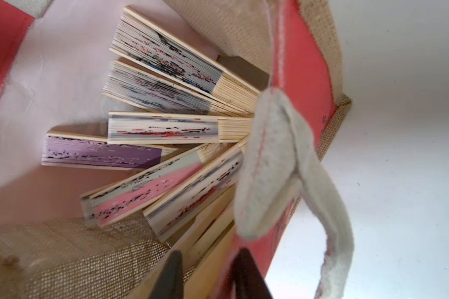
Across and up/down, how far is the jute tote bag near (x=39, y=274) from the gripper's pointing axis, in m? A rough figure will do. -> left by 0.12 m / down by 0.09 m
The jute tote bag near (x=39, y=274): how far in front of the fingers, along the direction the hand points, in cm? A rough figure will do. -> 6 cm
